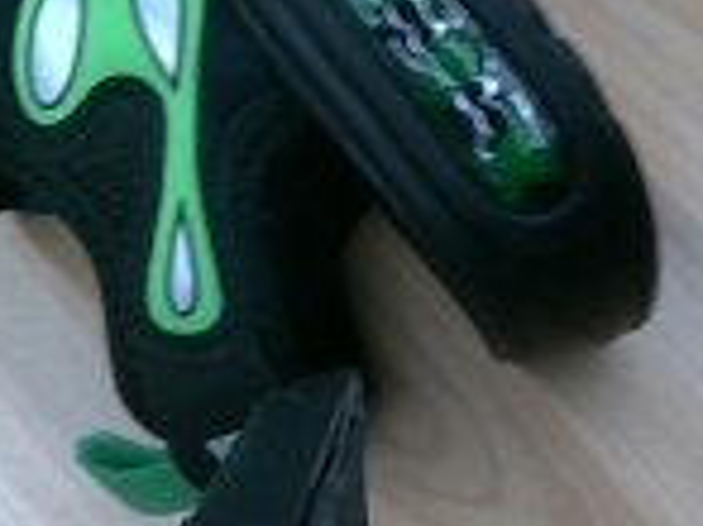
Depth of the spot at pixel x=638, y=365 from the viewer? Answer in a sentence. The distance between the camera and the spot at pixel x=638, y=365 comes out to 191 millimeters.
Please verify whether the lens is less than 110 millimeters from the spot at pixel x=619, y=198. True or false? false
Find the depth of the spot at pixel x=150, y=212. Answer in a sentence. The camera sees the spot at pixel x=150, y=212 at a depth of 152 millimeters.
Let me know the depth of the spot at pixel x=35, y=31. Answer in a sentence. In camera coordinates, the spot at pixel x=35, y=31 has a depth of 155 millimeters.
What distance is the spot at pixel x=169, y=112 from the camera at? Answer in a sentence. The camera is separated from the spot at pixel x=169, y=112 by 151 millimeters.
